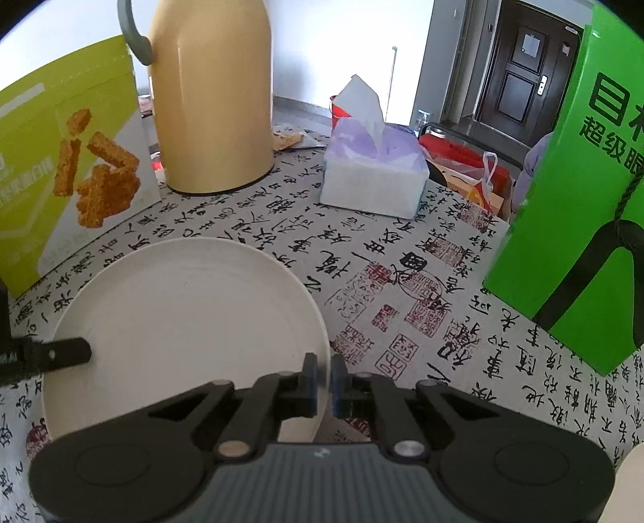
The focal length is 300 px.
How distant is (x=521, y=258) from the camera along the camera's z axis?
0.702ft

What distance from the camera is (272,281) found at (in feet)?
0.60

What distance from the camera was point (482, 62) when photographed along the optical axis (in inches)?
108.52

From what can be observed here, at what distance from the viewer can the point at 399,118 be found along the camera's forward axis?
2310 mm

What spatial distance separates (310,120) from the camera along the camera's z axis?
263.9cm

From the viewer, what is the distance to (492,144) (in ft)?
9.81

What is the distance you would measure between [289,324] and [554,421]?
0.737 feet

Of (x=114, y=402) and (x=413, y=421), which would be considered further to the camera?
(x=114, y=402)

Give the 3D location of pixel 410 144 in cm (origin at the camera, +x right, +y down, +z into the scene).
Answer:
(9.5, -15.8, 28.7)

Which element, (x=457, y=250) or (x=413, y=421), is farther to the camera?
(x=457, y=250)

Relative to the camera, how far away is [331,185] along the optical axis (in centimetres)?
29.1

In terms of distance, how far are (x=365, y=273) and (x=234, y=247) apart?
115 millimetres

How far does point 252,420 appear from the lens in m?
0.07

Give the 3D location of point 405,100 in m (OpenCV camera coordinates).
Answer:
(0.721, -1.652, 2.152)

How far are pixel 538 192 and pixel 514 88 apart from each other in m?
4.73

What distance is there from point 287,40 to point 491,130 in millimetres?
3077

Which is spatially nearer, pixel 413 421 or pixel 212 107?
pixel 413 421

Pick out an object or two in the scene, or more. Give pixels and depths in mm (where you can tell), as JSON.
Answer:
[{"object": "lone plate", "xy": [182, 314], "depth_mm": 185}, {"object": "yellow flask", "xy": [213, 101], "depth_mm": 237}, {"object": "green box", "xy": [584, 193]}]
